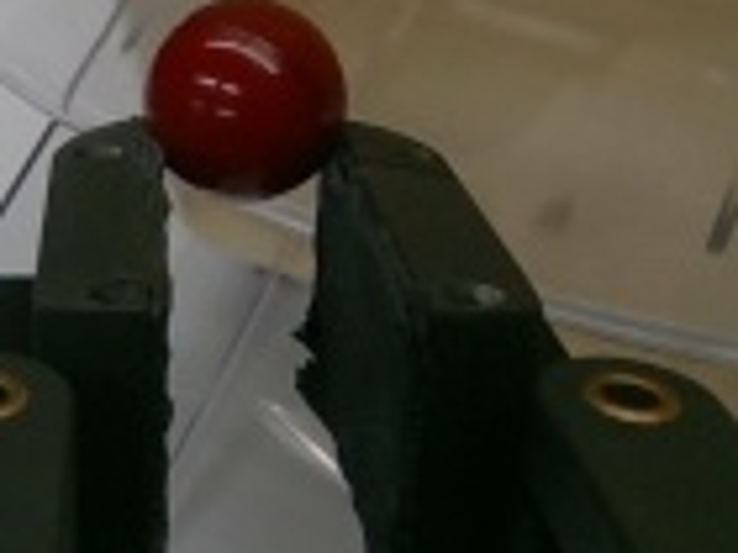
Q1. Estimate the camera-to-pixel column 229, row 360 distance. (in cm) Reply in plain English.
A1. Its depth is about 24.1 cm.

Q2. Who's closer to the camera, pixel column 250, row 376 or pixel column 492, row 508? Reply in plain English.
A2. Looks like pixel column 492, row 508.

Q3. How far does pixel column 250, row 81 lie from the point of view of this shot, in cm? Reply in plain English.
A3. Somewhere near 10.2 cm.

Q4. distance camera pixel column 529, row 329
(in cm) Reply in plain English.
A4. It's about 8.0 cm away.

